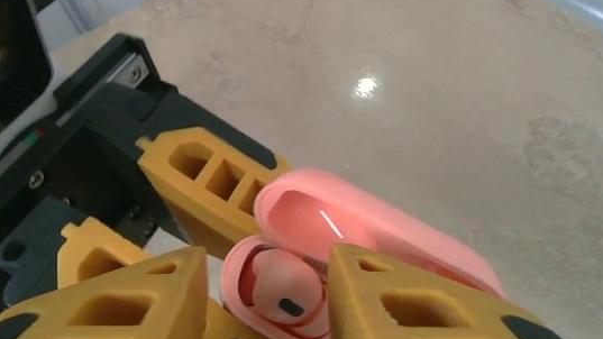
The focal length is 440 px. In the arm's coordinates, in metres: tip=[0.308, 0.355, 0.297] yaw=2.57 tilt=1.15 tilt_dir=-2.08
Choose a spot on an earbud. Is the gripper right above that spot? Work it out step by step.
Earbud: at (285, 291)
Where the gripper would land: (276, 284)
Offset right in the picture ≈ 0.002 m
Offset up in the picture ≈ -0.001 m
Picture right, in the arm's axes = (cos(yaw), sin(yaw)) = (cos(2.57), sin(2.57)) = (-0.841, 0.541)
Picture up, in the arm's axes = (-sin(yaw), cos(yaw)) = (-0.541, -0.841)
Move = offset right × picture right + offset up × picture up = 0.002 × (-0.841, 0.541) + (-0.001) × (-0.541, -0.841) = (-0.001, 0.002) m
Target = tip + move = (0.308, 0.355) + (-0.001, 0.002) = (0.307, 0.357) m
Distance to move = √((-0.001)² + 0.002²) = 0.002 m
Lined up (within 0.02 m)? 0.002 < 0.02, so yes
